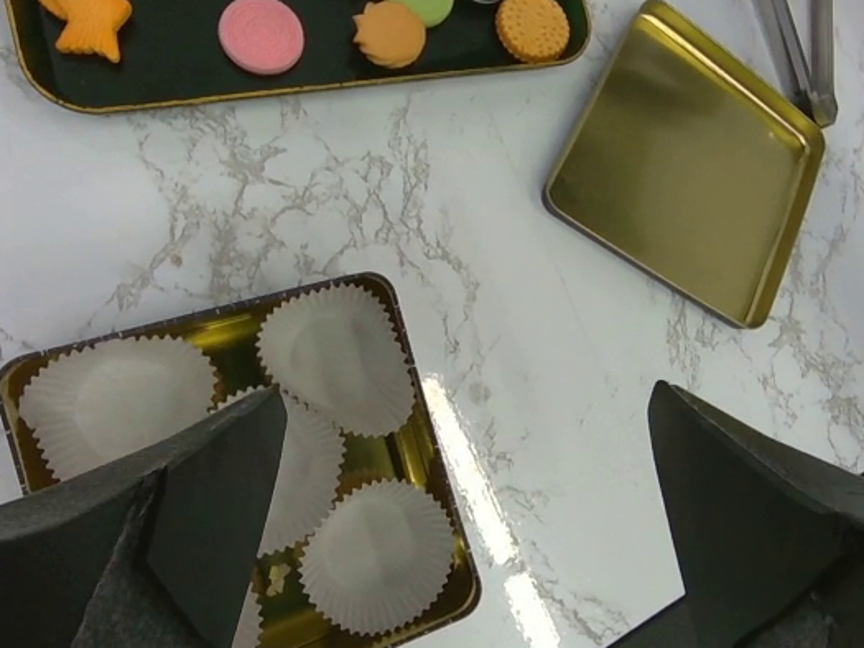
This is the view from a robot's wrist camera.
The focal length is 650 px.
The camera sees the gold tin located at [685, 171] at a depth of seventeen inches.
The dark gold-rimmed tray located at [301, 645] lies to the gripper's left.
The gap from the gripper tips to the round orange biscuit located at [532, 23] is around thirteen inches.
